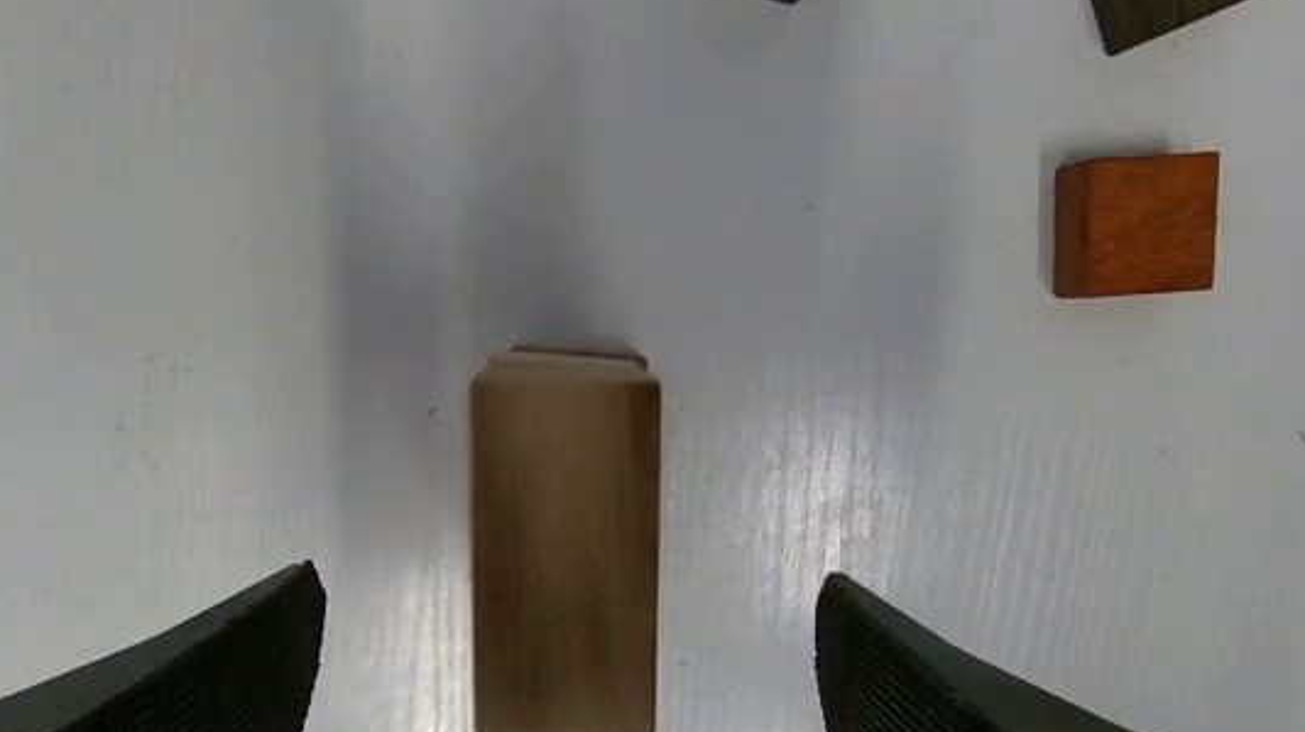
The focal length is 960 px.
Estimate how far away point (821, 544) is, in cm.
22.9
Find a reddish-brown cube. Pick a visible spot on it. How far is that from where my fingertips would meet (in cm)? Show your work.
Where the fingertips would meet: at (563, 590), depth: about 14.9 cm
Reddish-brown cube: at (1134, 214), depth: about 20.5 cm
Ahead = object depth - fingertip depth = 20.5 - 14.9 = 5.6 cm
Right of the fingertips: about 12.1 cm
Down from the fingertips: about -7.4 cm
Total distance = sqrt(ahead^2 + right^2 + down^2) = sqrt(5.6^2 + 12.1^2 + (-7.4)^2) = 15.2 cm
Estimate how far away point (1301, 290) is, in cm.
22.4
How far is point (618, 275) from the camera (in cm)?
21.6
